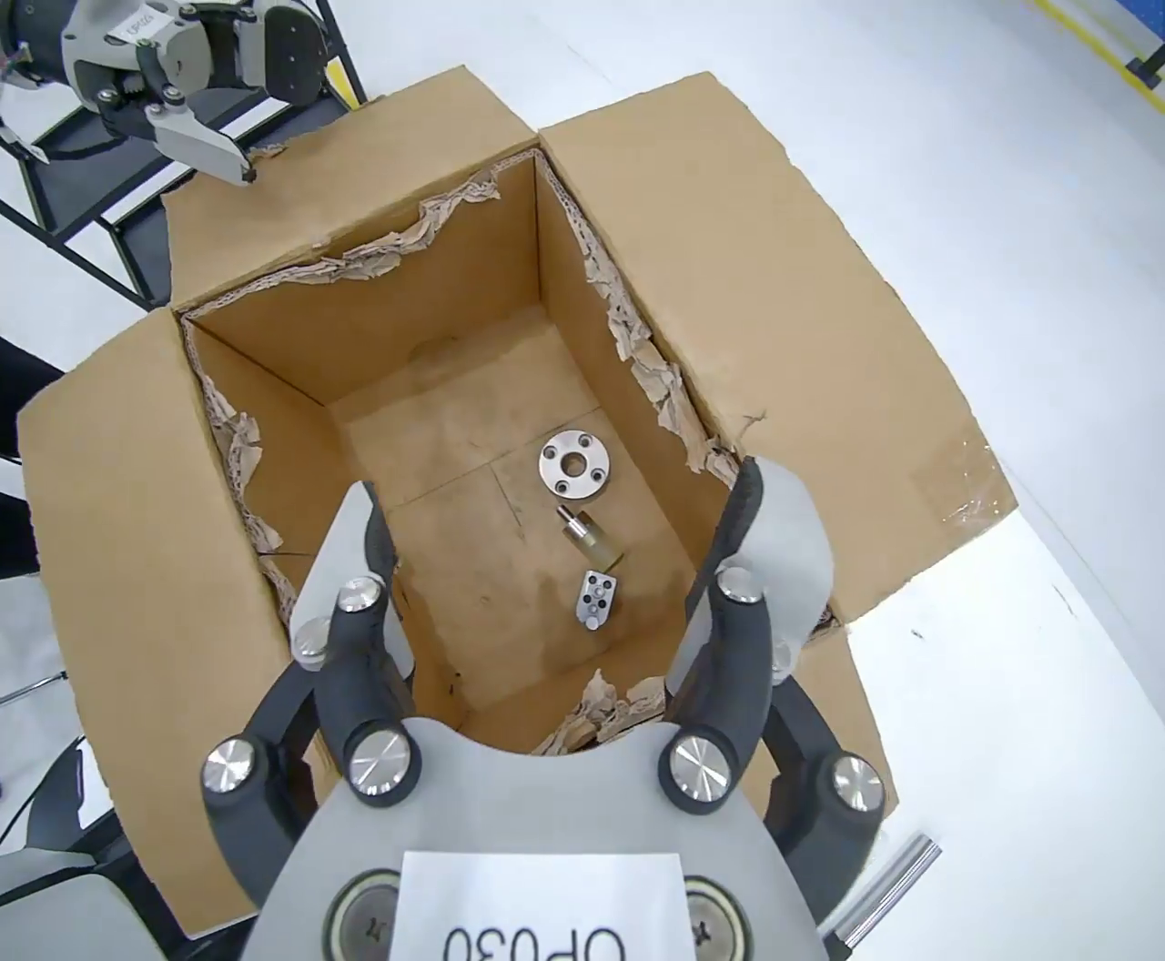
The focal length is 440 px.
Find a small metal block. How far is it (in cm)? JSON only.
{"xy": [598, 601], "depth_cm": 33.1}
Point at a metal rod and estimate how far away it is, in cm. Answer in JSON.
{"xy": [889, 886], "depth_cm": 30.0}
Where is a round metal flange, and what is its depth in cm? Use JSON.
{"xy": [573, 463], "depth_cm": 36.1}
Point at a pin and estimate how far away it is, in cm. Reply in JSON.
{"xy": [587, 536], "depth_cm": 34.3}
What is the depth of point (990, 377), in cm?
103.7
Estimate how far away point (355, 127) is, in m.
0.28
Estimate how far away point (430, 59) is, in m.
1.33
